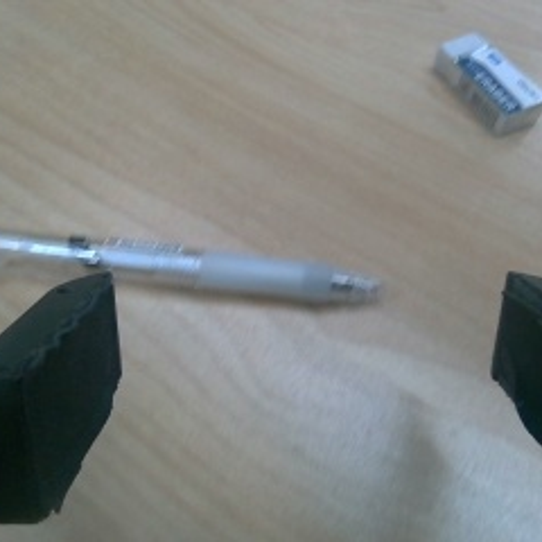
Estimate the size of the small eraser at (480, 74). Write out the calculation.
Actual span ≈ 4.5 cm
Endpoints: (448, 42), (530, 123)
Span in pixels = √((530 − 448)² + (123 − 42)²) = 115 px
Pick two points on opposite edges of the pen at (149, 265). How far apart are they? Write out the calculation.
Actual span ≈ 1.1 cm
Endpoints: (148, 278), (151, 242)
Span in pixels = √((151 − 148)² + (278 − 242)²) = 36 px
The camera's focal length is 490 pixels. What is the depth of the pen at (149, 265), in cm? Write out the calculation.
Depth = focal length × actual span / span in pixels = 490 × 1.1 / 36 = 15.0 cm
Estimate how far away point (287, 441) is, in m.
0.131
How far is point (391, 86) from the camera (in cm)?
19.3
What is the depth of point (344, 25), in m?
0.212
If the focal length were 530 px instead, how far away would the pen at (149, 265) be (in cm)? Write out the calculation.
Depth = focal length × actual span / span in pixels = 530 × 1.1 / 36 = 16.2 cm
